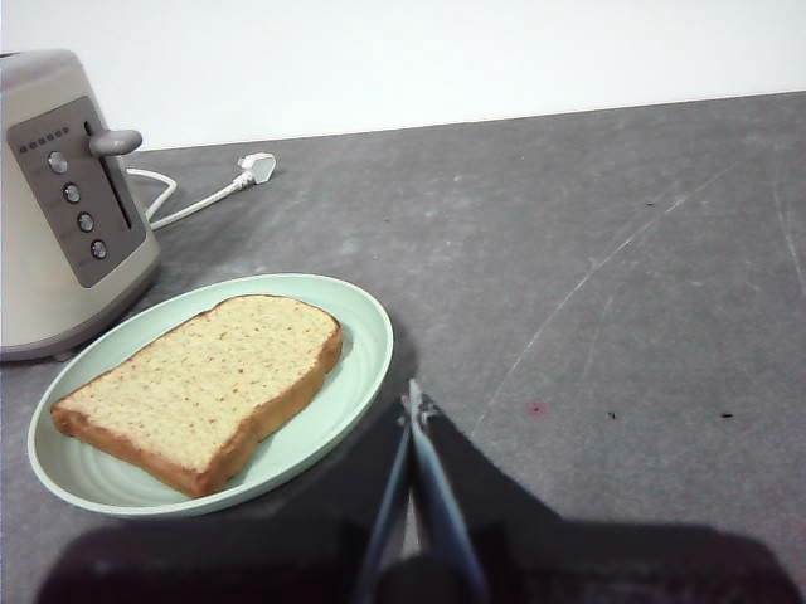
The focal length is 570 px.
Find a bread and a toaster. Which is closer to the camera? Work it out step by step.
Bread: at (185, 408), depth: about 29.7 cm
Toaster: at (79, 252), depth: about 37.5 cm
Depths: 29.7 < 37.5
Answer: bread
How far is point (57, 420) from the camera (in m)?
0.300
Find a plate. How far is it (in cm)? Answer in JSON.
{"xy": [91, 478], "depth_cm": 28.7}
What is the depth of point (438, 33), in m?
0.681
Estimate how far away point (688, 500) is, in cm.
23.7
